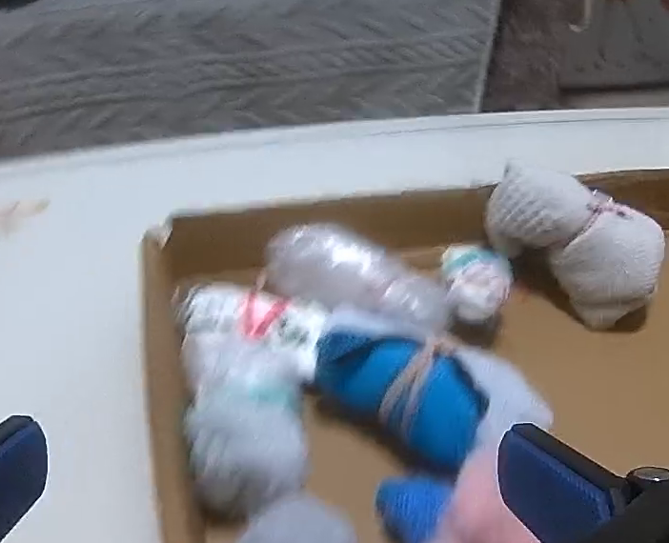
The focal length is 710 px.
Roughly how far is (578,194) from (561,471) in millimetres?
240

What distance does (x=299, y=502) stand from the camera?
0.231 meters

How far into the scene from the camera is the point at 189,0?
1.039 meters

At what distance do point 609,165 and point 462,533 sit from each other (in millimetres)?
345

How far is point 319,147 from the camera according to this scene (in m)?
0.477

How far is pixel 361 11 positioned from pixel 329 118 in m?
0.201

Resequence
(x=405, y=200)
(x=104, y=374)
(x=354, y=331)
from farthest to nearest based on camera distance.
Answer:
(x=405, y=200), (x=104, y=374), (x=354, y=331)

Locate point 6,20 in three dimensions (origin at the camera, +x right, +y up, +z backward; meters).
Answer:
(-0.498, 0.388, -0.962)

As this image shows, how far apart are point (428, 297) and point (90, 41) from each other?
0.893 m

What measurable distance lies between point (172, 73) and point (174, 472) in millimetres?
972

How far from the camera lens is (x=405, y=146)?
1.575 ft

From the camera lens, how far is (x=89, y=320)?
13.52 inches

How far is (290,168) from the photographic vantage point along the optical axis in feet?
1.489

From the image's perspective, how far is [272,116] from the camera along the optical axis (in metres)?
1.187

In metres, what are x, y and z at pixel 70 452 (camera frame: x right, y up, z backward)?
(-0.111, -0.077, -0.281)

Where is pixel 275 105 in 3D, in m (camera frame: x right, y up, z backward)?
(-0.097, 0.280, -1.175)

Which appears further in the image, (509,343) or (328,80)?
(328,80)

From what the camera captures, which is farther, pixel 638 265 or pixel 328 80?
pixel 328 80

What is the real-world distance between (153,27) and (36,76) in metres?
0.201

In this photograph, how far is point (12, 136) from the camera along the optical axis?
106.4 cm

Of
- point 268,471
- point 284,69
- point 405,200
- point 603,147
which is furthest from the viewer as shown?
point 284,69

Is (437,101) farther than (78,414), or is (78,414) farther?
(437,101)

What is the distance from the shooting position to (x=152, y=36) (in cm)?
104.0
